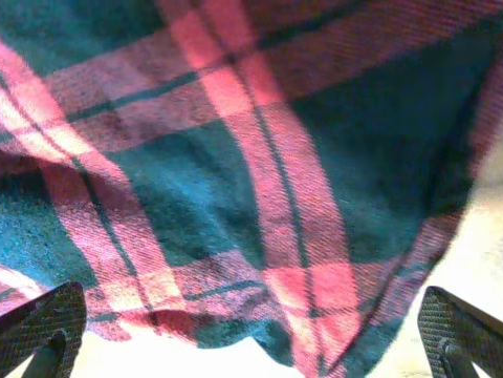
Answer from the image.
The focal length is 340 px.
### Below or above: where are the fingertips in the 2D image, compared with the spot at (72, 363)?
above

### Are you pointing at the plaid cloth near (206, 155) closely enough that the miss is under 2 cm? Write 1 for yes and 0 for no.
0

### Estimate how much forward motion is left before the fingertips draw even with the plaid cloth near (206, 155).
approx. 3.5 cm

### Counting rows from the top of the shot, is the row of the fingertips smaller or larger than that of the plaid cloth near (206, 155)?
larger

